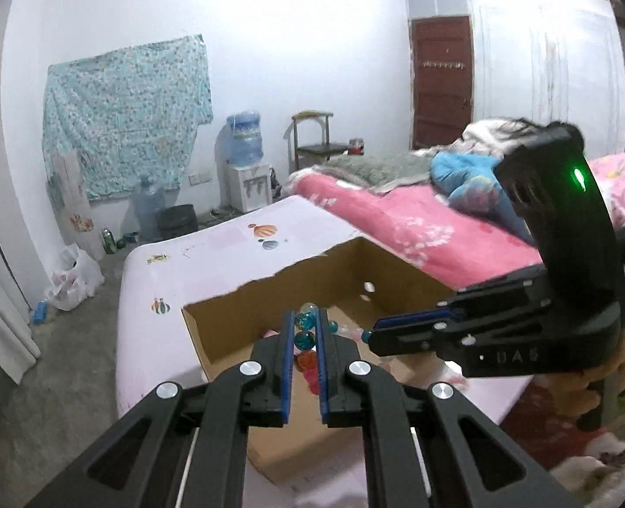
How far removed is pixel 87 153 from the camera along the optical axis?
49.54 inches

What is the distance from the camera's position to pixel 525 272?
5.38 inches

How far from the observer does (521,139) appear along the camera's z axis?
0.95 metres

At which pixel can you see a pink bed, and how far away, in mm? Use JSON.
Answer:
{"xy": [413, 227], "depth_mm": 606}

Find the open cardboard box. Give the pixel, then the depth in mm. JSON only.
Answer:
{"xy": [225, 323], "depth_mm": 338}

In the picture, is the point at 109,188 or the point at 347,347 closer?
the point at 347,347

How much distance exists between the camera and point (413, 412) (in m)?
0.06

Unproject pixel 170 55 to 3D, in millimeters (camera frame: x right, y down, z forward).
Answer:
(-977, -1384, 1292)

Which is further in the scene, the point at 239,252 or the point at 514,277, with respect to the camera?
the point at 239,252

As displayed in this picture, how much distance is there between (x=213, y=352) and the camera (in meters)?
0.34

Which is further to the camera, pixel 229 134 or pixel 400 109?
pixel 400 109

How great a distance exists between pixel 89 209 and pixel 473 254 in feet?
6.72

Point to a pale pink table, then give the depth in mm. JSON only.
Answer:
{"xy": [216, 253], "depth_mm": 612}

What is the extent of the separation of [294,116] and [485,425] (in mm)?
2282

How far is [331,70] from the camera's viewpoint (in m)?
2.00

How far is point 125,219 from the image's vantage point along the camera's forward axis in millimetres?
1618

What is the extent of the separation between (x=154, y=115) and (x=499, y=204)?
1996 millimetres

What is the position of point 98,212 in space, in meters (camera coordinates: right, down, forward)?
(-1.538, -0.297, 1.465)

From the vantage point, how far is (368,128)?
2495 mm
